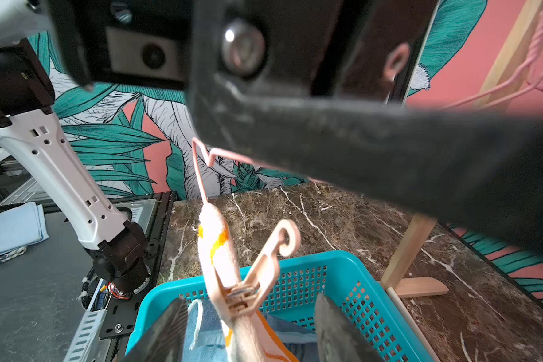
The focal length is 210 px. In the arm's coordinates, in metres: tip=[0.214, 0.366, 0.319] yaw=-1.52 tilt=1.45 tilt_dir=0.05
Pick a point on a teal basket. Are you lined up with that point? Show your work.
Teal basket: pixel (331, 273)
Spot straight below the gripper: (249, 329)
Gap right in the image ≈ 0.142 m
Gap up in the image ≈ 0.175 m
Image right, in the arm's axes = (cos(yaw), sin(yaw)) = (cos(-1.52), sin(-1.52)) = (0.051, -0.999)
Image up, in the arm's axes = (-sin(yaw), cos(yaw)) = (0.999, 0.051)
Move = gap right × image right + gap up × image up = 0.142 × (0.051, -0.999) + 0.175 × (0.999, 0.051) = (0.182, -0.133) m
Goal = tip + move = (0.214, 0.366) + (0.182, -0.133) = (0.396, 0.233) m
Distance to move = √(0.182² + (-0.133)²) = 0.225 m
Lined up (within 0.02 m)? 0.225 ≥ 0.02, so no
